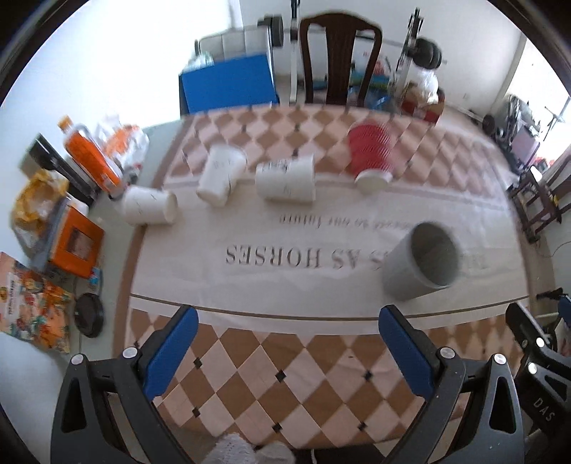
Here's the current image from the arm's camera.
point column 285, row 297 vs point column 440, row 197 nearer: point column 285, row 297
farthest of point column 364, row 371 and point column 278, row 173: point column 278, row 173
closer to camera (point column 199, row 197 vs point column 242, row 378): point column 242, row 378
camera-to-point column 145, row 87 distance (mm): 540
